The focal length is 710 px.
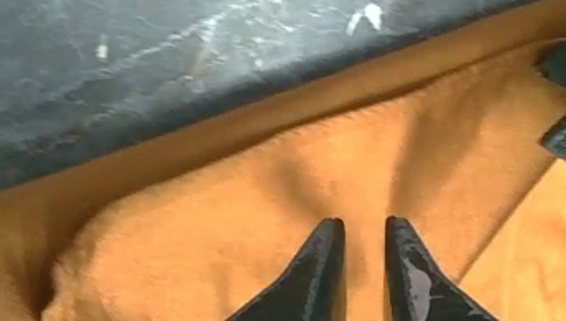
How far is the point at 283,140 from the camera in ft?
0.61

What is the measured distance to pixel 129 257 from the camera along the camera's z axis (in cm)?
17.3

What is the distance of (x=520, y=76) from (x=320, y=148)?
3.24 inches

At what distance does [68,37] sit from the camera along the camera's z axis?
0.484 ft

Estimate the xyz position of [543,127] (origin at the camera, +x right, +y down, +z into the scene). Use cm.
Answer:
(9.5, -1.2, 24.8)

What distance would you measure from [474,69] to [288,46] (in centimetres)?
7.0

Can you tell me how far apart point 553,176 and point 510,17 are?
0.08 m

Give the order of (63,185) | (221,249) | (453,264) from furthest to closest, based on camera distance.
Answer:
(453,264) > (221,249) > (63,185)

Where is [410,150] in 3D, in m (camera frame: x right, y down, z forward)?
(0.040, -0.003, 0.220)

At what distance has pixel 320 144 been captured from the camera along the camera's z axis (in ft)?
0.64

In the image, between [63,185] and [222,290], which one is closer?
[63,185]

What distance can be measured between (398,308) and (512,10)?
0.15 metres

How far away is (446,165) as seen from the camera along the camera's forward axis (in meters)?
0.23

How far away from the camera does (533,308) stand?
12.32 inches

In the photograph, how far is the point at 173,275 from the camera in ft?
0.61

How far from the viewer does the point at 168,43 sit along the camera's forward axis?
16.1 cm

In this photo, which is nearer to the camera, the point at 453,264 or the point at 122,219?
the point at 122,219

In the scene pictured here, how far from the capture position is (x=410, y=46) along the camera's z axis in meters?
0.20

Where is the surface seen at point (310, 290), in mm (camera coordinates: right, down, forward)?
(4, 19, 103)

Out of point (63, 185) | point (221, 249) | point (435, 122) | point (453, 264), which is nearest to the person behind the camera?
point (63, 185)

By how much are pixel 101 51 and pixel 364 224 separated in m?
0.10

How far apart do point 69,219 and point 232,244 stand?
0.05 meters

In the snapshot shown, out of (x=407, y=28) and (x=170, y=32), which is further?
(x=407, y=28)
